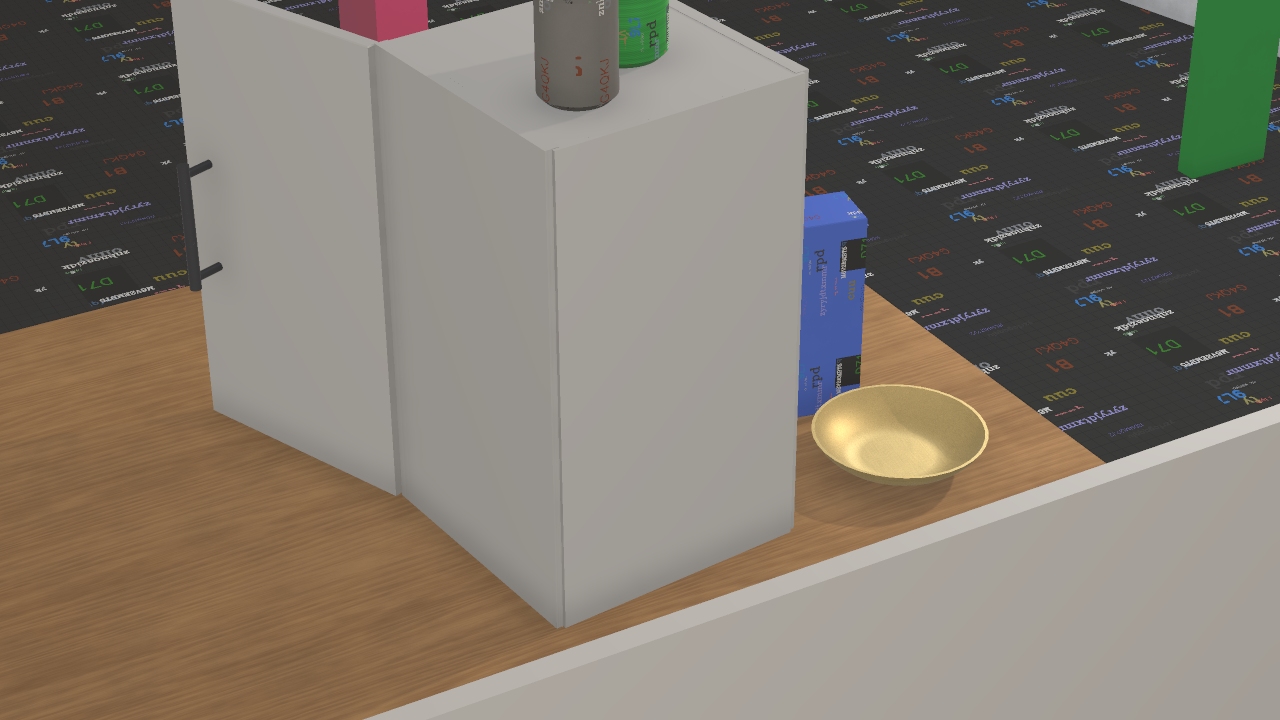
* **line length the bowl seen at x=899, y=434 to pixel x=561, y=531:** 0.4 m
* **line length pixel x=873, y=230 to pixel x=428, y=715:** 2.9 m
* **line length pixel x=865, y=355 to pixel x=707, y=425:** 0.4 m
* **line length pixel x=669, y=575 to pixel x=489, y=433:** 0.2 m
